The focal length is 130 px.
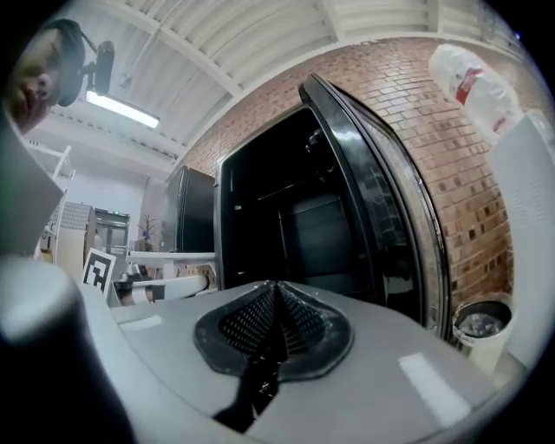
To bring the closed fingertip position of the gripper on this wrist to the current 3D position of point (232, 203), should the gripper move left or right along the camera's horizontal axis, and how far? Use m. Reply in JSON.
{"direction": "left", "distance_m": 0.133}

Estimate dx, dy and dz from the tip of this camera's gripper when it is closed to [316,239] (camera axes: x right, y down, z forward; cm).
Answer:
(15.7, 3.1, 39.9)

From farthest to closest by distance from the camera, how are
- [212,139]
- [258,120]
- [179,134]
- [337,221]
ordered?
[179,134] > [212,139] > [258,120] > [337,221]

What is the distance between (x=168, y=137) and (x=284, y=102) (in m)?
2.345

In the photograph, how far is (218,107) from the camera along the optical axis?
5.089 ft

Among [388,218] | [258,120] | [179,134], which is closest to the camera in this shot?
[388,218]

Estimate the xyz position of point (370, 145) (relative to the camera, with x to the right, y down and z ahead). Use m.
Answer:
(0.109, -0.087, 0.123)

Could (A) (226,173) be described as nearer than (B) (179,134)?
Yes

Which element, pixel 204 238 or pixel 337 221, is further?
pixel 204 238

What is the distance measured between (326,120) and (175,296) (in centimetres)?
33.8

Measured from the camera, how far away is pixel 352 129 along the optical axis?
0.140 metres

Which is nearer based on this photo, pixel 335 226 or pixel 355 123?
pixel 355 123

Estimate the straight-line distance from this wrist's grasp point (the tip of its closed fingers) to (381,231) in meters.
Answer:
0.126

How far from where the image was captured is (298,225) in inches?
21.73

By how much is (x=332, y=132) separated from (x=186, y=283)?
29.9 centimetres

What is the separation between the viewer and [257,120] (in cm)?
96.5

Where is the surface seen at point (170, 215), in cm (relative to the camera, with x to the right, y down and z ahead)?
(-56.9, -1.7, 57.8)

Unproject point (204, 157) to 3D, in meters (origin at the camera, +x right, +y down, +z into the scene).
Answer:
(-0.876, -0.726, 1.349)

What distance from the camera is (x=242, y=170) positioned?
0.413 meters

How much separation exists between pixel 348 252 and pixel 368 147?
1.305 feet

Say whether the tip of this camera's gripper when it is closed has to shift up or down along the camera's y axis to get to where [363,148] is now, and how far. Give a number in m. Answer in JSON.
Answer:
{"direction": "up", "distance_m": 0.138}

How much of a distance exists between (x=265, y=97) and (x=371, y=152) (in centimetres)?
139.8

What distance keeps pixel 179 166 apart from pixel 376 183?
2719 mm

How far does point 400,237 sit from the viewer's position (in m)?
0.101

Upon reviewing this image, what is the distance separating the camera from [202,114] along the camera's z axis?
1589mm

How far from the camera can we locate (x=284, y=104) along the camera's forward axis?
0.841 m

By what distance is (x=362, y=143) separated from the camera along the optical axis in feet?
0.433
